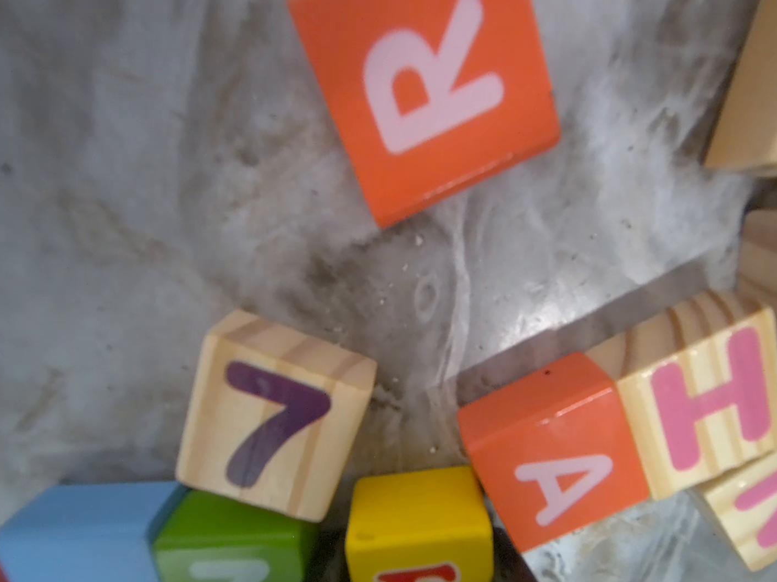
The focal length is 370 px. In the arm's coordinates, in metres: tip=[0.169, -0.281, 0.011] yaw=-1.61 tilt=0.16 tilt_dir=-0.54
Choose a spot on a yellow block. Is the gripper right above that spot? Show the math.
Yellow block: pixel (419, 557)
Where the gripper would land: (421, 548)
Error right in the picture: about -0.002 m
Error up in the picture: about 0.016 m (as if seen from straight overhead; perspective puts the point's pixel below the landing spot)
Picture right, in the arm's axes = (cos(yaw), sin(yaw)) = (cos(-1.61), sin(-1.61)) = (-0.039, -0.999)
Picture up, in the arm's axes = (-sin(yaw), cos(yaw)) = (0.999, -0.039)
Move = error right * picture right + error up * picture up = -0.002 * (-0.039, -0.999) + 0.016 * (0.999, -0.039) = (0.016, 0.001) m
New position = tip + move = (0.169, -0.281) + (0.016, 0.001) = (0.185, -0.280) m
Length of the move = sqrt(0.016^2 + 0.001^2) = 0.016 m
Lined up (within 0.02 m)? 0.016 < 0.02, so yes
